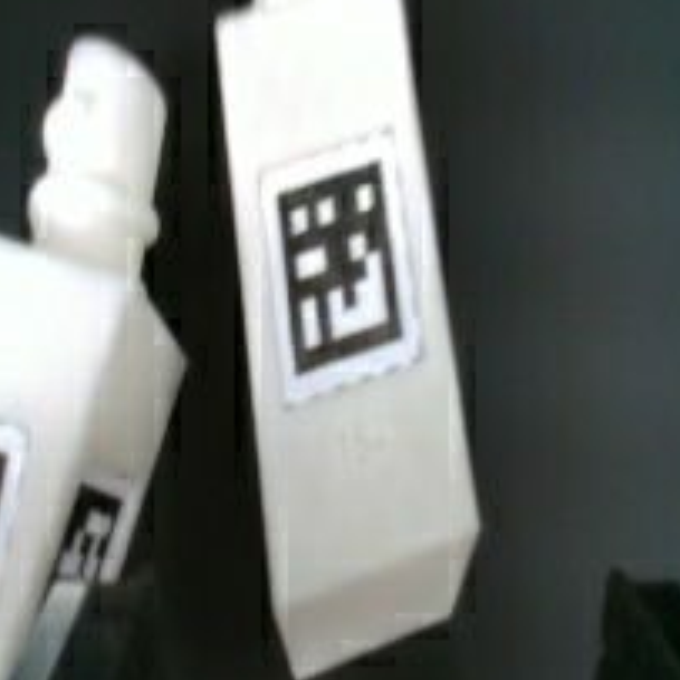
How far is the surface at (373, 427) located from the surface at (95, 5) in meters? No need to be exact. ~0.11 metres
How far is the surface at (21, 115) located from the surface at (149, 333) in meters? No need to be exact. ~0.07 metres
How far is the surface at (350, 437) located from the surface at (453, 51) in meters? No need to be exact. ~0.08 metres
